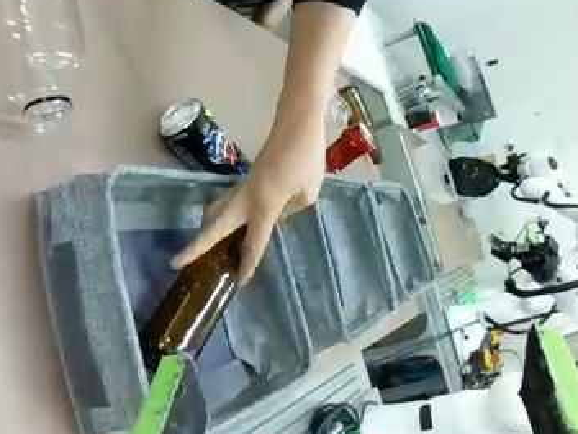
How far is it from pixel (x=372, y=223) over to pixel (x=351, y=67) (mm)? 699 millimeters
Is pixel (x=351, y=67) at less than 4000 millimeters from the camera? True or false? true
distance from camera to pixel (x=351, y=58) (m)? 1.57 meters
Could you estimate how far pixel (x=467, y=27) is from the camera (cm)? 376 centimeters
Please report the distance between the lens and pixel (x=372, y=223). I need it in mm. 983 millimeters
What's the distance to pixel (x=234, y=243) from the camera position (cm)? 51 centimeters
